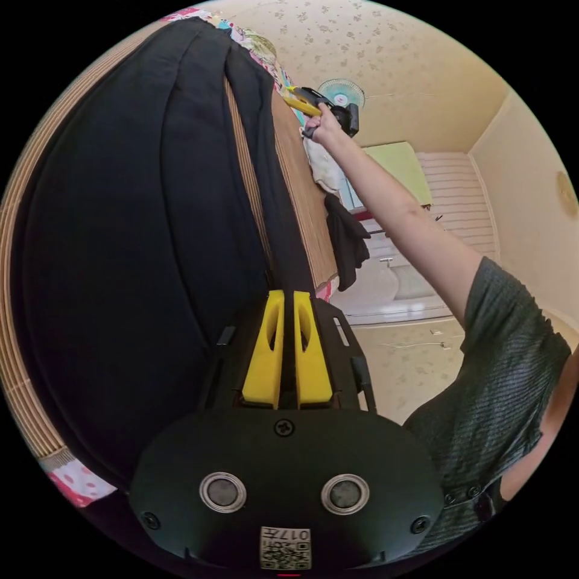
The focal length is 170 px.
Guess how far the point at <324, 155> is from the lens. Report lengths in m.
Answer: approx. 0.666 m
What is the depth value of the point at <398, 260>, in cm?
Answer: approx. 241.0 cm
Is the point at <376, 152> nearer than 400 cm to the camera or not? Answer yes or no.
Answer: yes
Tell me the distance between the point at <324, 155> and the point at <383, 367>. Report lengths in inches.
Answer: approx. 59.1 in
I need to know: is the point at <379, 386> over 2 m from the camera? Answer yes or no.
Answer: no
